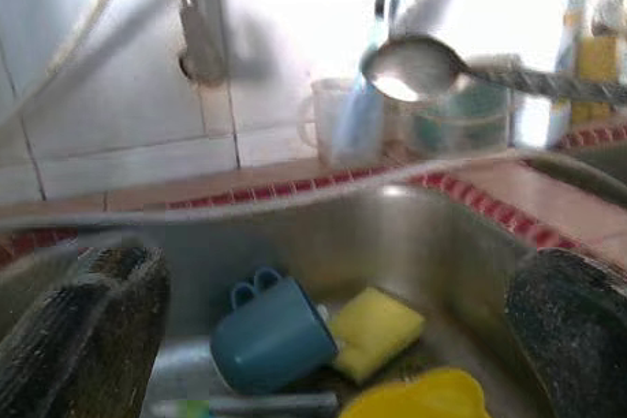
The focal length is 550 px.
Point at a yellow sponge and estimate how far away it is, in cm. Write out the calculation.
Pixel: (373, 327)
Edges: (348, 304), (391, 357)
Size in the image = sqrt((391 - 348)^2 + (357 - 304)^2) = 68 px
Physical size ≈ 6.7 cm
Distance = focal length * physical size / size in the image = 550 * 6.7 / 68 = 54.2 cm
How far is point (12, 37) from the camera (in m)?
0.466
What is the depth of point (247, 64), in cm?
53.5
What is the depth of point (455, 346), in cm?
50.5
